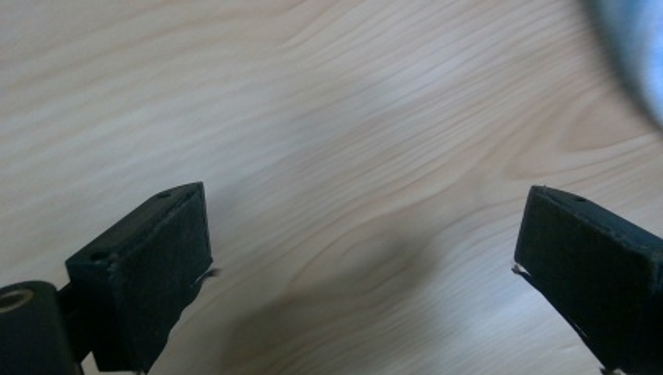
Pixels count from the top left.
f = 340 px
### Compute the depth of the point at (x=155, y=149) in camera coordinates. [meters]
0.131 meters

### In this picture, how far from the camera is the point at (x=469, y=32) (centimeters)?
15.2 centimeters

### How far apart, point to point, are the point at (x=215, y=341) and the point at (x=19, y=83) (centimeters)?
12.9 centimeters

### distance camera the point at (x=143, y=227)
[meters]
0.069 meters

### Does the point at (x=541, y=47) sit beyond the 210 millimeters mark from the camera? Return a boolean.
False

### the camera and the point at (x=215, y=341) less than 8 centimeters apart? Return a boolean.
False

